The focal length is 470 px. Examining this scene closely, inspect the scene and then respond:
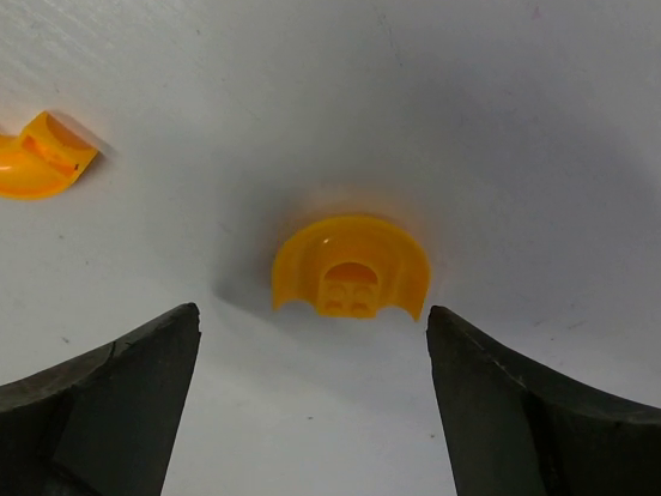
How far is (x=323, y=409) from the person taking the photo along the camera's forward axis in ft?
0.678

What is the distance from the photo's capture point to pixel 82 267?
153 millimetres

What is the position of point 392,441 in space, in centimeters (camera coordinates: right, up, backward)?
(3.0, -9.3, -22.4)

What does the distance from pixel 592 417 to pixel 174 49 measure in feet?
0.355

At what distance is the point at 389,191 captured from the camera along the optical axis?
0.432 feet

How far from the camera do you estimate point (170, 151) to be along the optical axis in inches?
4.93

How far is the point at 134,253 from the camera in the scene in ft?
0.489

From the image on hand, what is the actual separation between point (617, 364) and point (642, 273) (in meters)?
0.050

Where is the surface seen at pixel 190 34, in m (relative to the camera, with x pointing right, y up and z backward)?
(-0.031, 0.048, -0.106)

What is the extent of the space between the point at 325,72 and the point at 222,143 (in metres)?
0.033

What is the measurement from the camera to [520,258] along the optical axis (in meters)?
0.147

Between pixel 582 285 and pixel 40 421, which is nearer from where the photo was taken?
pixel 40 421

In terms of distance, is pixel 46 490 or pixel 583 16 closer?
pixel 46 490

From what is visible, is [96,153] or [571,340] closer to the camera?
[96,153]

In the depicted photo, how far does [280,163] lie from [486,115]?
5.4 cm

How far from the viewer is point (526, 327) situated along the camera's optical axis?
168 mm

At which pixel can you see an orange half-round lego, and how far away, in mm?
[351,266], 144 mm

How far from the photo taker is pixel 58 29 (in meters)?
0.106
